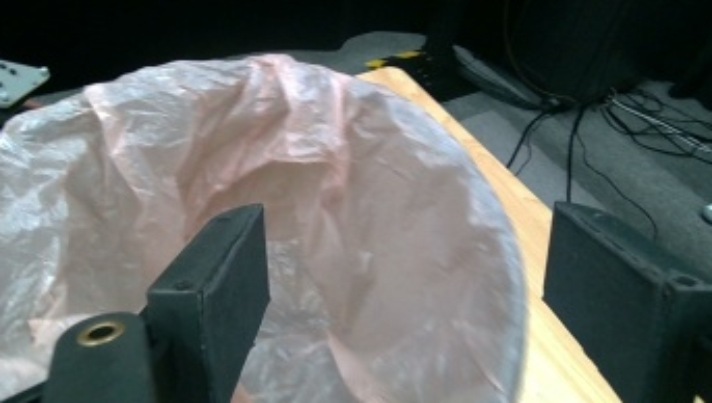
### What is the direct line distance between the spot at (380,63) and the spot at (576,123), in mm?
797 mm or so.

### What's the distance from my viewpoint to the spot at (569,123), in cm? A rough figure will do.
Around 175 cm.

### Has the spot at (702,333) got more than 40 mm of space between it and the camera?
yes

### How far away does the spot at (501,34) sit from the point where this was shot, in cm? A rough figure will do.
Looks like 165 cm.

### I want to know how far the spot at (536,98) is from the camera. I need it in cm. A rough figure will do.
Close to 176 cm.

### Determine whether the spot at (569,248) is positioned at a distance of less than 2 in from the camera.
no

